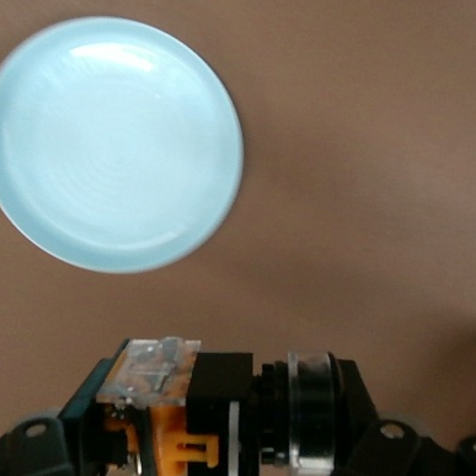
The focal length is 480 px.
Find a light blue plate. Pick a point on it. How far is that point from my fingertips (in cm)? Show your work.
Where the fingertips would meet: at (226, 395), depth ≈ 16.4 cm
Light blue plate: at (111, 149), depth ≈ 35.2 cm
Ahead = object depth − fingertip depth = 35.2 − 16.4 = 18.8 cm
Right of the fingertips ≈ -9.7 cm
Down from the fingertips ≈ -11.1 cm
Distance = √(ahead² + right² + down²) = √(18.8² + (-9.7)² + (-11.1)²) = 23.9 cm
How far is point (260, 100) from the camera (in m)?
0.36
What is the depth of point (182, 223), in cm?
37.1
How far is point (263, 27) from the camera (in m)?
0.35
